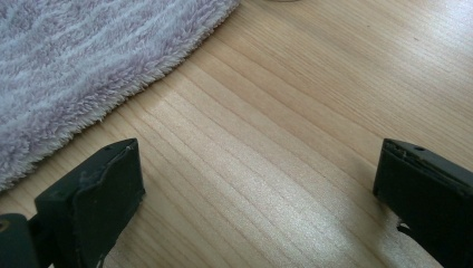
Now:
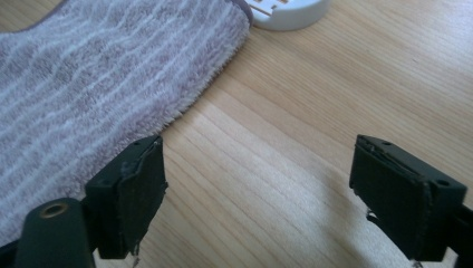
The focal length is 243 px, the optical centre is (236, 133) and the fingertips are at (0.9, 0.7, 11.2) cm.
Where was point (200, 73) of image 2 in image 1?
[188, 29]
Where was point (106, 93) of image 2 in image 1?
[74, 46]
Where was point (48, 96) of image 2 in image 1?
[0, 44]
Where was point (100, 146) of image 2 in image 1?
[61, 100]
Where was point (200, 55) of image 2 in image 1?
[189, 11]
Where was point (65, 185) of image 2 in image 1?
[8, 143]
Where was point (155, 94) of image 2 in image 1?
[134, 50]
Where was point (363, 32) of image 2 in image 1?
[363, 9]
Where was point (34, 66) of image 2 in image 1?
out of view
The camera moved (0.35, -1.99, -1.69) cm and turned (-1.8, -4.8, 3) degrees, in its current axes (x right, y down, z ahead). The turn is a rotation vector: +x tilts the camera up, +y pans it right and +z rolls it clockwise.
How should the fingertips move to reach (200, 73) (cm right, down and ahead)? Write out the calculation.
Same point in image 1: (188, 29)
Lens distortion: small
With the camera's turn undone = (188, 29) rotated by (1.8, 4.8, -3) degrees = (203, 24)
Parallax in y = 24 - 73 = -49 px
Pixels from centre = 24 - 133 = -109 px
Depth = (focal length · move down - pixels from centre · move ahead) / parallax = (243 · (-1.99) - (-109) · (-1.69)) / (-49) = (-483.57 - 184.21) / (-49) = -667.78 / (-49) = 13.6 cm
Right of the camera = (x - centre x) · depth / focal length = (200 - 236) · 13.6 / 243 = -2.0 cm
Down from the camera = (y - centre y) · depth / focal length = (73 - 133) · 13.6 / 243 = -3.4 cm
From the fingertips = (right, down, depth) - fingertips = (-2.0, -3.4, 13.6) - (0.9, 0.7, 11.2) = (-2.9, -4.1, 2.4) cm
Between the fingers? no
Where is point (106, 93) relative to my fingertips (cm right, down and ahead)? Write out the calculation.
Same point in image 1: (74, 46)
Lens distortion: small
With the camera's turn undone = (74, 46) rotated by (1.8, 4.8, -3) degrees = (96, 50)
Parallax in y = 50 - 93 = -43 px
Pixels from centre = 50 - 133 = -83 px
Depth = (focal length · move down - pixels from centre · move ahead) / parallax = (243 · (-1.99) - (-83) · (-1.69)) / (-43) = (-483.57 - 140.27) / (-43) = -623.84 / (-43) = 14.5 cm
Right of the camera = (x - centre x) · depth / focal length = (106 - 236) · 14.5 / 243 = -7.8 cm
Down from the camera = (y - centre y) · depth / focal length = (93 - 133) · 14.5 / 243 = -2.4 cm
From the fingertips = (right, down, depth) - fingertips = (-7.8, -2.4, 14.5) - (0.9, 0.7, 11.2) = (-8.7, -3.1, 3.3) cm
Between the fingers? no
